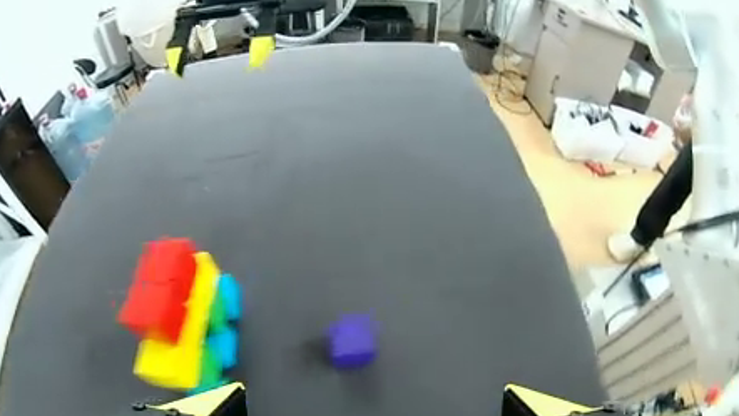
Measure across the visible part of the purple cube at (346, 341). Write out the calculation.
True span ≈ 3.3 cm
Opposite edges: (330, 341), (373, 341)
Span in the image = 373 - 330 = 43 px
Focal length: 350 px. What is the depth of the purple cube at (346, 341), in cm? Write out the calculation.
Depth = focal length · true span / span in the image = 350 · 3.3 / 43 = 26.9 cm
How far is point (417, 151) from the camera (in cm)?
43.3
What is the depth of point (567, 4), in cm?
125.3
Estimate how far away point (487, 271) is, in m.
0.335
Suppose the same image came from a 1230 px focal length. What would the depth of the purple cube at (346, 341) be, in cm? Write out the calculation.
Depth = focal length · true span / span in the image = 1230 · 3.3 / 43 = 94.4 cm
